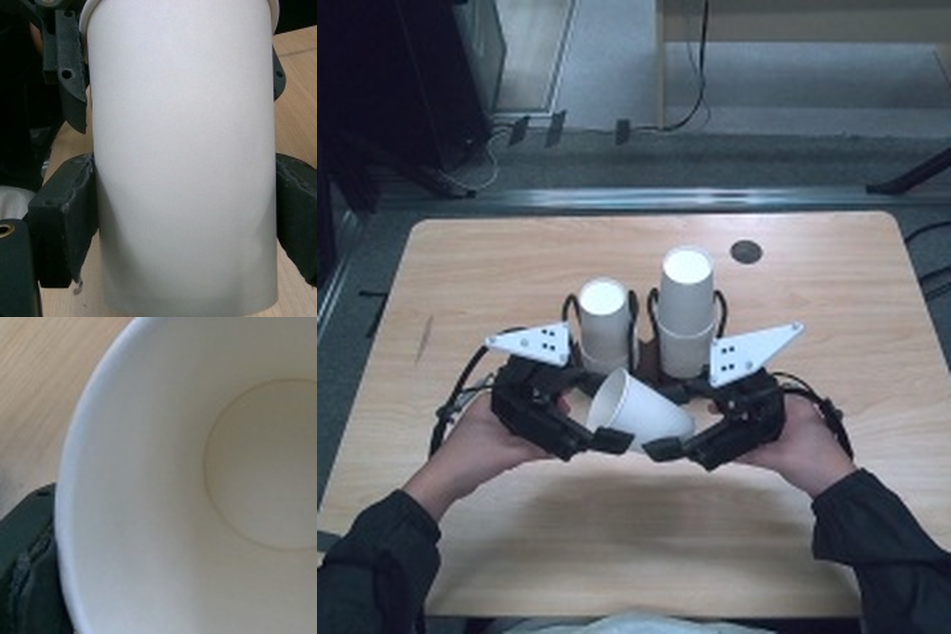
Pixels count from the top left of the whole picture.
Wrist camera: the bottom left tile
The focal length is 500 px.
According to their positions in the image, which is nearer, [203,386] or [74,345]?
[203,386]

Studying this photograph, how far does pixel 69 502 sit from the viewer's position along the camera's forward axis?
0.079 metres

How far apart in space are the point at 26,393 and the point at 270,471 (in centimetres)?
23.0

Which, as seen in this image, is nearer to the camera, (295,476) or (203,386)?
(203,386)

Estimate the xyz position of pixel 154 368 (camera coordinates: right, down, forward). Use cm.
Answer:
(0.0, -1.8, 8.5)

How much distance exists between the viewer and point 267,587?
0.118m

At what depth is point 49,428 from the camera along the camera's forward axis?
0.314 m

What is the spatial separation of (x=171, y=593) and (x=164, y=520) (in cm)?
1.8

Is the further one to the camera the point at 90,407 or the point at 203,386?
the point at 203,386

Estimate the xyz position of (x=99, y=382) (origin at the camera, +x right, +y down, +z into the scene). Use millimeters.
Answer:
(-8, -14, 77)

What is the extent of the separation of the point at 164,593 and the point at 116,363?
45 millimetres

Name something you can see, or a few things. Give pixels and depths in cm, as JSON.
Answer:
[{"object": "cup", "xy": [313, 602], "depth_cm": 10.8}]

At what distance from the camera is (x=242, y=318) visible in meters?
0.086

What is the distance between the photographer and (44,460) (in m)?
0.297

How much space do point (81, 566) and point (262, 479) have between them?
0.228ft

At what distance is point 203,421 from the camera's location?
0.405ft

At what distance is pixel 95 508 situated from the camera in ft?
0.280

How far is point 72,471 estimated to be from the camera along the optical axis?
79mm
